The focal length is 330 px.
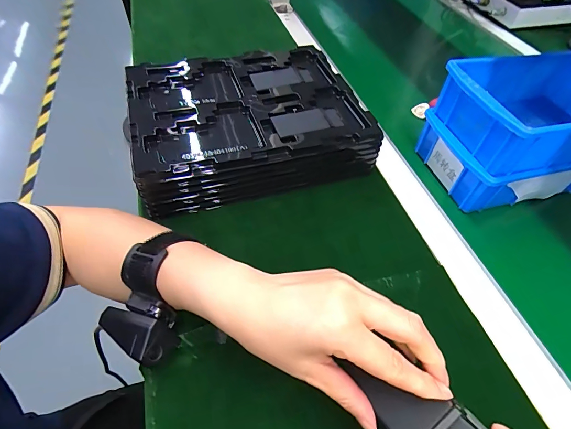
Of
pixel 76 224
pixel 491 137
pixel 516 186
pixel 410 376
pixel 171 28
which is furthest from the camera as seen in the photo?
pixel 171 28

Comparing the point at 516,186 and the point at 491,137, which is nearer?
the point at 491,137

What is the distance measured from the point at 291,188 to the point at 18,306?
272 mm

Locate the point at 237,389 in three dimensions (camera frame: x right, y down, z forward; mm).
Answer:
(-39, 140, 263)

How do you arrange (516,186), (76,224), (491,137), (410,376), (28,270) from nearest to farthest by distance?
(410,376)
(28,270)
(76,224)
(491,137)
(516,186)

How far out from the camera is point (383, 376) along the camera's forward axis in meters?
0.189

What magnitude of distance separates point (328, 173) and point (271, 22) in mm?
506

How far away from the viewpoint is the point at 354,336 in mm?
184

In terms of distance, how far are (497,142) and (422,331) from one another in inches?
9.45

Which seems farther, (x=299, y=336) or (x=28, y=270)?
(x=28, y=270)

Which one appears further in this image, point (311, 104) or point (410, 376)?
point (311, 104)

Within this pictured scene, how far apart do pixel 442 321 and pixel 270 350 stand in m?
0.206

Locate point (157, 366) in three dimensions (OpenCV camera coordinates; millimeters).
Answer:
(-104, 124, 270)

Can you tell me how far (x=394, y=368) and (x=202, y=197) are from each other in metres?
0.249

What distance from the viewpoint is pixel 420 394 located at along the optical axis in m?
0.192

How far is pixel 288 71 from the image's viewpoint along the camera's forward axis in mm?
445

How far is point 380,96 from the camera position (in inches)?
42.41

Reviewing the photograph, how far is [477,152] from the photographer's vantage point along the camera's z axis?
14.08 inches

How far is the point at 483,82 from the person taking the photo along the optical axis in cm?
41.2

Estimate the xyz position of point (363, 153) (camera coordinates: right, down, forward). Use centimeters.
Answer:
(9.3, -7.2, 39.2)

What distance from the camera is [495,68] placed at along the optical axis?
397 mm

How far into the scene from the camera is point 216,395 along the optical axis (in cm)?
26.0

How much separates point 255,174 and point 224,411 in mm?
219
